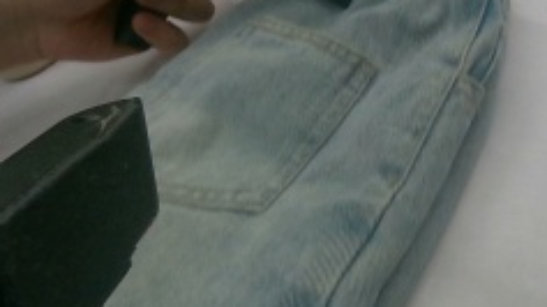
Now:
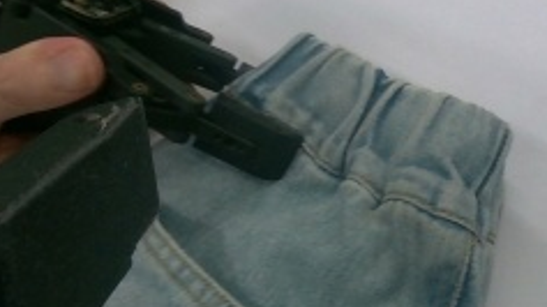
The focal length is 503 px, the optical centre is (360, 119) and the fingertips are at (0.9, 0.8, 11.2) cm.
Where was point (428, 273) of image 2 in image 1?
out of view
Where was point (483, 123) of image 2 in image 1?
out of view
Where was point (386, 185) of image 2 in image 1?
out of view
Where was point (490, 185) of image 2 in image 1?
out of view
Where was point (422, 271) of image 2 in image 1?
out of view
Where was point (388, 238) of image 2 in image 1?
out of view
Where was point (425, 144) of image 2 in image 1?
out of view
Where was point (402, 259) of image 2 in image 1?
out of view
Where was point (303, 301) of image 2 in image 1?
[379, 42]
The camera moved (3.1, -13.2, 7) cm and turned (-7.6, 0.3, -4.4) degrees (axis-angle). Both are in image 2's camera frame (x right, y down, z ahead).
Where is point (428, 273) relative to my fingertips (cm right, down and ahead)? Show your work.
Match in image 1: out of view, so can't triangulate
Depth by eye ≈ 16.0 cm
Right of the camera = (x - centre x) · depth / focal length = (428 - 360) · 16.0 / 503 = 2.2 cm
Down from the camera = (y - centre y) · depth / focal length = (273 - 119) · 16.0 / 503 = 4.9 cm
From the fingertips = (right, down, depth) - fingertips = (2.2, 4.9, 16.0) - (0.9, 0.8, 11.2) = (1.3, 4.1, 4.8) cm
Would the fingertips close on that exact spot? no
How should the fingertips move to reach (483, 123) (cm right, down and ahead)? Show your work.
Match in image 1: out of view, so can't triangulate
Depth by eye ≈ 17.5 cm
Right of the camera = (x - centre x) · depth / focal length = (483 - 360) · 17.5 / 503 = 4.3 cm
Down from the camera = (y - centre y) · depth / focal length = (123 - 119) · 17.5 / 503 = 0.1 cm
From the fingertips = (right, down, depth) - fingertips = (4.3, 0.1, 17.5) - (0.9, 0.8, 11.2) = (3.4, -0.7, 6.3) cm
Would the fingertips close on that exact spot? no
